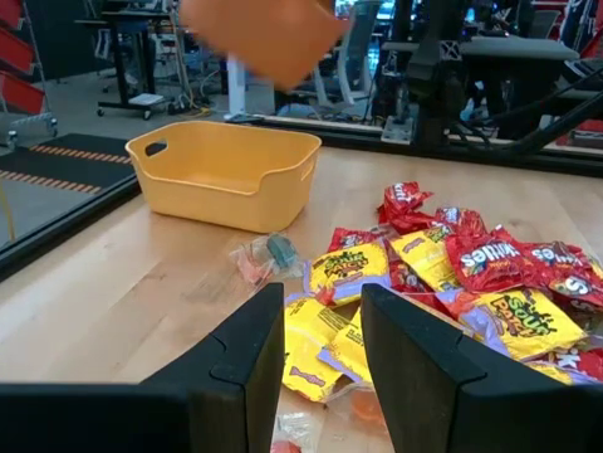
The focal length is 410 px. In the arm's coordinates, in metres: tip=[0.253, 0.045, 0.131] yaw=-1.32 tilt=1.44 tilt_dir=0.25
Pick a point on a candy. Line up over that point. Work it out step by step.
Candy: at (312, 322)
Going straight down, the gripper lands: below the image
Offset right in the image ~ 0.005 m
Offset up in the image ~ 0.145 m
Image right, in the arm's axes = (cos(yaw), sin(yaw)) = (cos(-1.32), sin(-1.32)) = (0.248, -0.969)
Image up, in the arm's axes = (-sin(yaw), cos(yaw)) = (0.969, 0.248)
Move = offset right * image right + offset up * image up = 0.005 * (0.248, -0.969) + 0.145 * (0.969, 0.248) = (0.142, 0.031) m
Target = tip + move = (0.253, 0.045) + (0.142, 0.031) = (0.395, 0.076) m
Distance to move = sqrt(0.142**2 + 0.031**2) = 0.145 m
Already lined up (within 0.02 m)? 0.145 >= 0.02, so no
